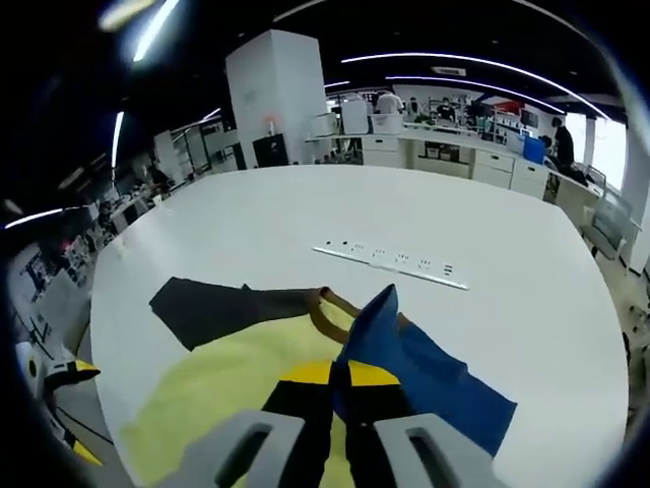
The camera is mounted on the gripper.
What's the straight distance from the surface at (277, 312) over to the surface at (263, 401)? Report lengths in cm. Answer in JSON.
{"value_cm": 13.2}
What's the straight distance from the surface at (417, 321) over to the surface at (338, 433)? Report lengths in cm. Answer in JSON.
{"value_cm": 17.3}
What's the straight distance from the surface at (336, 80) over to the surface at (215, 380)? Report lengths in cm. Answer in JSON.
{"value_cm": 681.7}
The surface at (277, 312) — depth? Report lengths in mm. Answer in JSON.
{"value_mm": 299}
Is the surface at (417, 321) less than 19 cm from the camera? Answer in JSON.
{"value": false}
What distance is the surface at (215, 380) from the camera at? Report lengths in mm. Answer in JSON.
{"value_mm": 215}
